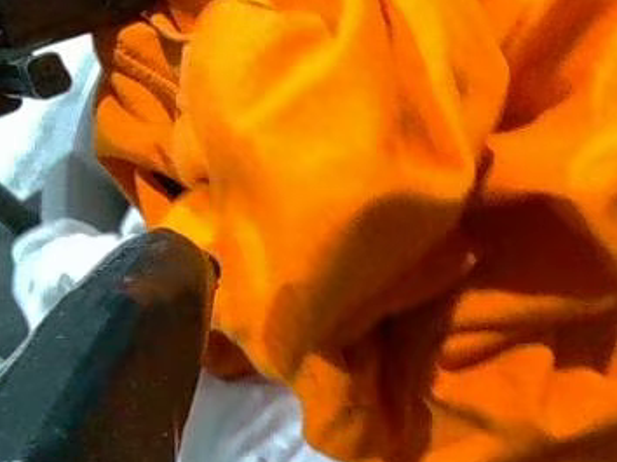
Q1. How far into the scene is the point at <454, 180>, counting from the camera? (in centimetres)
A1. Seen from the camera, the point at <454, 180> lies at a depth of 14.8 centimetres.

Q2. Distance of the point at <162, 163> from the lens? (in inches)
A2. The camera sees the point at <162, 163> at a depth of 11.3 inches.

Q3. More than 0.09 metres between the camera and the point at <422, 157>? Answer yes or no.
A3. yes

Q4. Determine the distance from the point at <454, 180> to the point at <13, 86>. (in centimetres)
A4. The distance from the point at <454, 180> to the point at <13, 86> is 14.2 centimetres.

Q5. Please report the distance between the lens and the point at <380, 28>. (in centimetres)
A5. The camera sees the point at <380, 28> at a depth of 15.7 centimetres.

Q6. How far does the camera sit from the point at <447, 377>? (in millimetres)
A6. The distance between the lens and the point at <447, 377> is 196 millimetres.

